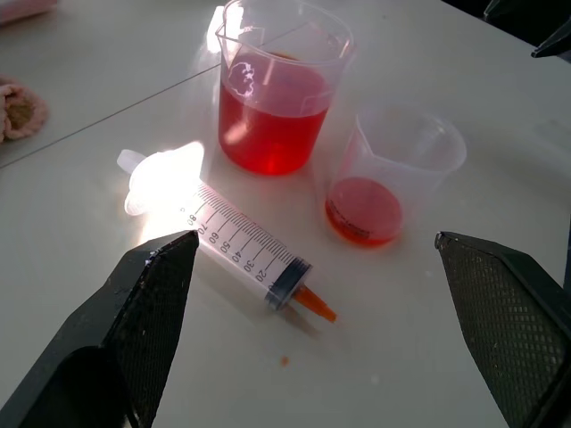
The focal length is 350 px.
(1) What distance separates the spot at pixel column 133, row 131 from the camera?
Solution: around 30.5 centimeters
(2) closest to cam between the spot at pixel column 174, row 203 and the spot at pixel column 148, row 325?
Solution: the spot at pixel column 148, row 325
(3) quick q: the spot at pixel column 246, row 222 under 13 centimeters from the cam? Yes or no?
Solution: no
